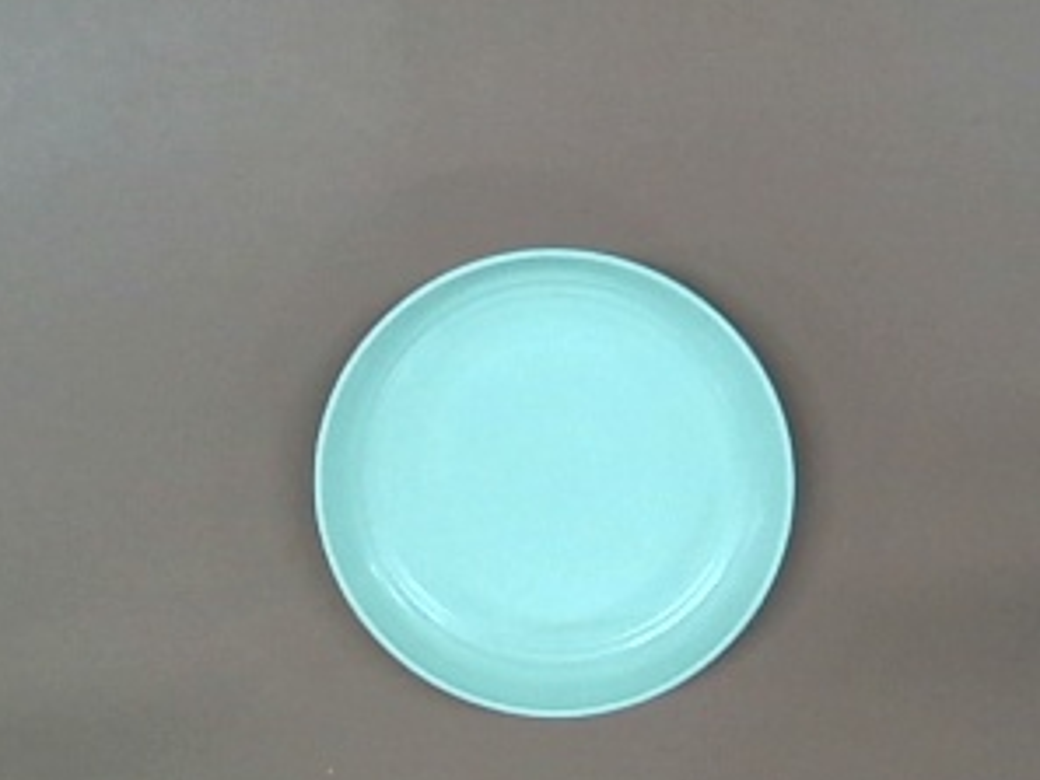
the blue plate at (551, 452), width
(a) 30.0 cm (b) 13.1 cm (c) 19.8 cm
(c)
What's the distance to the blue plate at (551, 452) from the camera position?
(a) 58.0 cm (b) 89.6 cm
(a)
